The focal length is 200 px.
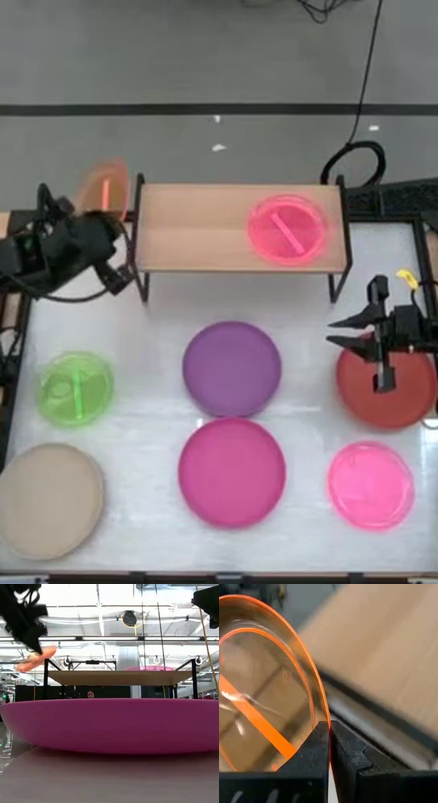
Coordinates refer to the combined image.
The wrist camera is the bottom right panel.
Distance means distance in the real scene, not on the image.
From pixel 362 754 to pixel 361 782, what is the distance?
10mm

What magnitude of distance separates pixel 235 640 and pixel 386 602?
175 mm

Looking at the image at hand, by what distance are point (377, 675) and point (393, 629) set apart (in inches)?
2.22

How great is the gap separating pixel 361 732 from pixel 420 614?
13.4cm

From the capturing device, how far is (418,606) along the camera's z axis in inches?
8.31

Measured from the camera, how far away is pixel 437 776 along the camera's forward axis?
0.04 metres

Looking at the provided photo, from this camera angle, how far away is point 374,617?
0.23 meters

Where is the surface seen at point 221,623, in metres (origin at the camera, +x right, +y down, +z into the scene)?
(-0.085, -0.056, 0.149)

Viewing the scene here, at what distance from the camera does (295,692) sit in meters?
0.13

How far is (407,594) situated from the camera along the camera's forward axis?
0.23 meters

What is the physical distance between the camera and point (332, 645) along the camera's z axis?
9.26 inches

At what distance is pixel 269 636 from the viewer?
136 millimetres

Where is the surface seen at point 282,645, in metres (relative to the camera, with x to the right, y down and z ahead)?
(-0.031, -0.033, 0.132)

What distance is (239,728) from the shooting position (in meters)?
0.15

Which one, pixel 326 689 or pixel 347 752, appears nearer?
pixel 347 752

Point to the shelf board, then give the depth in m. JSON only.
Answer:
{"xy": [409, 651], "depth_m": 0.191}

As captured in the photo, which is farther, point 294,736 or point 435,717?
point 435,717

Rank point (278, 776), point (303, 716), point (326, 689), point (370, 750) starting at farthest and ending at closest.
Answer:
1. point (326, 689)
2. point (303, 716)
3. point (370, 750)
4. point (278, 776)
